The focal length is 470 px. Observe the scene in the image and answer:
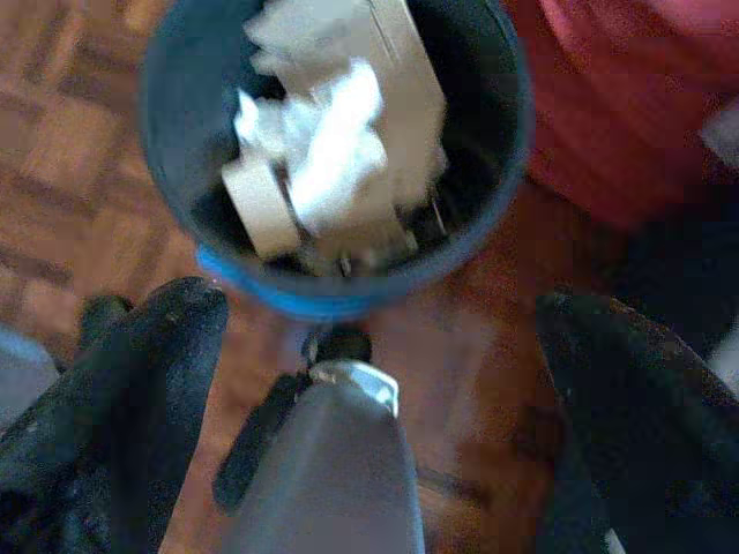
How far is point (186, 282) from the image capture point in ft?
0.31

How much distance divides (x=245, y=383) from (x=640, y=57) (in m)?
0.55

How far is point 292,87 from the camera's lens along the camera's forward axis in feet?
1.49

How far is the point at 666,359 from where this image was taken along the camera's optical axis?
0.07 metres

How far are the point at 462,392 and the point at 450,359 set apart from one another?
0.05 metres

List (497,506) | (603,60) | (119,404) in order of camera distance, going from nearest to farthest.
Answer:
1. (119,404)
2. (603,60)
3. (497,506)

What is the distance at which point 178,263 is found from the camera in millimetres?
617

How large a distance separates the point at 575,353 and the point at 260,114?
0.43 meters

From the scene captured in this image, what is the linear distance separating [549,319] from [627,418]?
0.03m

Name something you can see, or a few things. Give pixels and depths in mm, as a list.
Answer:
- bin (186, 221): 342 mm

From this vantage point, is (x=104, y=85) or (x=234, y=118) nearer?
(x=234, y=118)

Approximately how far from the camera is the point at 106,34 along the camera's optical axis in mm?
651

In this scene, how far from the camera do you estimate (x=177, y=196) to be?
0.35 meters

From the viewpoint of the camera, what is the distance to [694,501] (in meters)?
0.06

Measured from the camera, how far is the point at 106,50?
0.65 m

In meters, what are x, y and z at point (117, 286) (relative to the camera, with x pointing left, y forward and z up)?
(0.336, 0.616, -0.019)

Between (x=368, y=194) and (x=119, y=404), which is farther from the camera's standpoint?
(x=368, y=194)

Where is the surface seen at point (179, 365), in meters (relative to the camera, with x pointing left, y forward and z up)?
(0.031, 0.077, -0.015)
